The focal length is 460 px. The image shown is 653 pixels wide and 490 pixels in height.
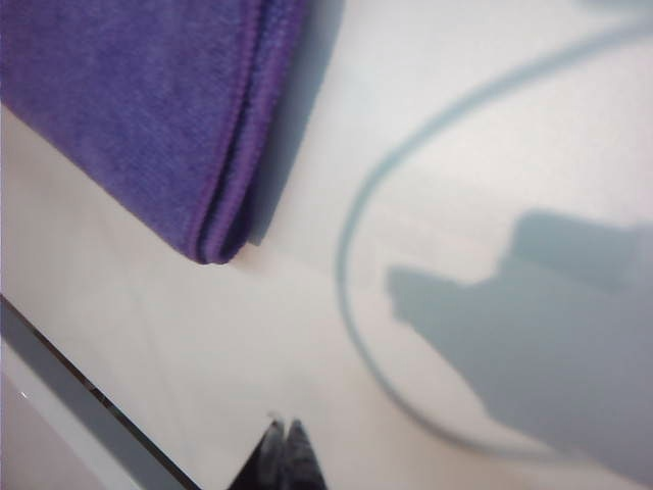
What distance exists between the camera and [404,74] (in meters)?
0.120

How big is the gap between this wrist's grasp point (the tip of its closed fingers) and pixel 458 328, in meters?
0.062

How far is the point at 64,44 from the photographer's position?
0.163 metres

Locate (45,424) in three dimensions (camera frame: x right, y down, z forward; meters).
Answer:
(-0.222, 0.140, 0.360)

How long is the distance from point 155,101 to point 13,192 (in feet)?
0.550

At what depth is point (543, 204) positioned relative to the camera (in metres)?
0.112

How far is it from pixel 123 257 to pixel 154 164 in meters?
0.085

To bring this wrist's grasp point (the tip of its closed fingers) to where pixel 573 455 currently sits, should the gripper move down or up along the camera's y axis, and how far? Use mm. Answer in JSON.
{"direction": "down", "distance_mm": 21}

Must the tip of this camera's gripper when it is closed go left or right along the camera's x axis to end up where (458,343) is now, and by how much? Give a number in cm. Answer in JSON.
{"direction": "right", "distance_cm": 4.6}

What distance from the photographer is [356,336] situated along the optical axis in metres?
0.158

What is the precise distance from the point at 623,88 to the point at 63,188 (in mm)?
236

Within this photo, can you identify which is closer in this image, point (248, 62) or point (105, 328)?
point (248, 62)

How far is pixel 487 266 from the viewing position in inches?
4.92

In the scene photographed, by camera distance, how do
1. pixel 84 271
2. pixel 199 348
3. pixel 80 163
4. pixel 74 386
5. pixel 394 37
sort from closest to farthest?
pixel 394 37 < pixel 80 163 < pixel 199 348 < pixel 84 271 < pixel 74 386

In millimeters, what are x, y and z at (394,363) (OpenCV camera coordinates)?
(20, 40, 153)

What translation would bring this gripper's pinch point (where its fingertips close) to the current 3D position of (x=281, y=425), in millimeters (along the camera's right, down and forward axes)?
(-13, 39, 101)

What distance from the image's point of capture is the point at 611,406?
11.9 centimetres

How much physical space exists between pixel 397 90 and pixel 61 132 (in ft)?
0.435

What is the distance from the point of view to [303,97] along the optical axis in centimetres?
13.9

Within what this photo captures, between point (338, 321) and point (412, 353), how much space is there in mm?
28

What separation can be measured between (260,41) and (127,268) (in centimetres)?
14.7

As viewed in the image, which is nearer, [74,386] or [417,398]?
[417,398]

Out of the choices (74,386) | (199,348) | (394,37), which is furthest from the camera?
(74,386)

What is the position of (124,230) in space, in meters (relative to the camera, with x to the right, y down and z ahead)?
(-0.095, -0.006, 0.213)

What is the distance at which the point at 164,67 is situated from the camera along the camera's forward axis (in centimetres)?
14.4

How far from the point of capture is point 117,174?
0.166 m

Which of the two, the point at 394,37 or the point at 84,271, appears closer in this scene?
the point at 394,37
